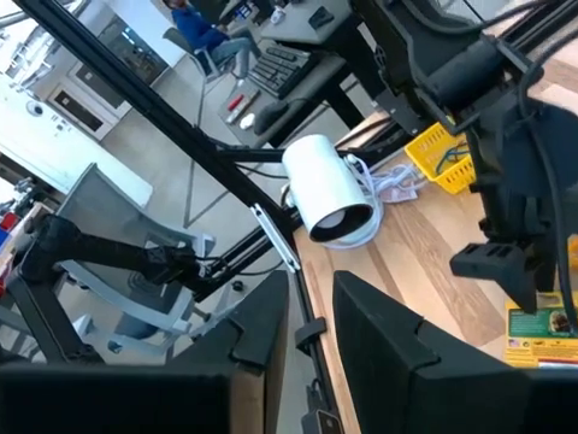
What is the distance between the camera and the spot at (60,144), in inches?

152.0 in

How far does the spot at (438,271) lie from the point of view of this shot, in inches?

21.1 in

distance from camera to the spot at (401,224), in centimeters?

63.2 cm

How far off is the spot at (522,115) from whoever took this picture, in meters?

0.287 m

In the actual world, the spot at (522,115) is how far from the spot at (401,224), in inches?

14.0 in

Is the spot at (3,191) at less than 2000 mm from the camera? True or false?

False

